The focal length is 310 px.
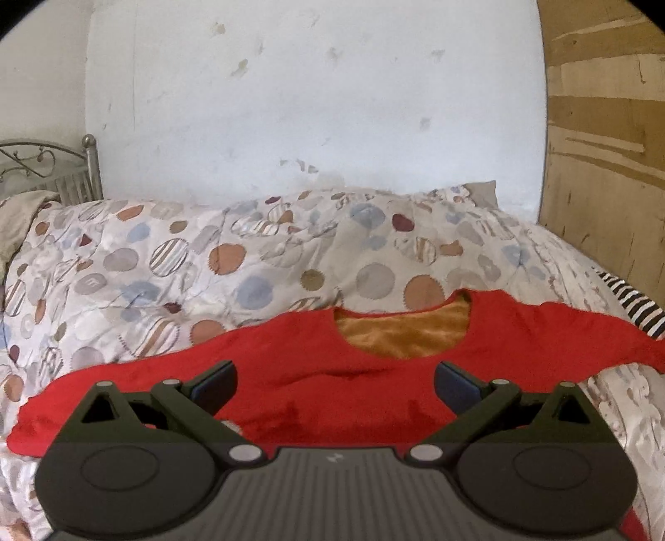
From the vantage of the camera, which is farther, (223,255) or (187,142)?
(187,142)

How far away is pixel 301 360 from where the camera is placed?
0.326 m

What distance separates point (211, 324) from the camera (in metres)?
0.394

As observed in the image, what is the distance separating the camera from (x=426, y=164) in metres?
1.212

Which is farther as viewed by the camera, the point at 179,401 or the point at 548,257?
the point at 548,257

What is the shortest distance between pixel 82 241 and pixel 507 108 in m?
1.583

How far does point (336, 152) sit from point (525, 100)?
3.043ft

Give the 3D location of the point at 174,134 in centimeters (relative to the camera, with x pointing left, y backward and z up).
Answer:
(76.1, -118.3, 73.1)

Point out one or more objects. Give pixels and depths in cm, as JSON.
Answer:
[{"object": "long-sleeved red knit sweater", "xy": [333, 375], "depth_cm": 31.4}]

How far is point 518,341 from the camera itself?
1.107ft

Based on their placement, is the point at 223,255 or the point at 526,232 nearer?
the point at 223,255

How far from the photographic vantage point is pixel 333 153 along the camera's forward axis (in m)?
1.221

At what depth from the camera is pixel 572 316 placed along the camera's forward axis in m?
0.371

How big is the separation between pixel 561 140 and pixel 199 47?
1.662 m

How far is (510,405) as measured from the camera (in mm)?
78

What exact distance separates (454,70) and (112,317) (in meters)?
1.429

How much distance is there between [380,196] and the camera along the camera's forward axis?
602 mm

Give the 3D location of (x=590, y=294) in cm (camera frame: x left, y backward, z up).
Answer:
(-47.5, -43.0, -0.9)
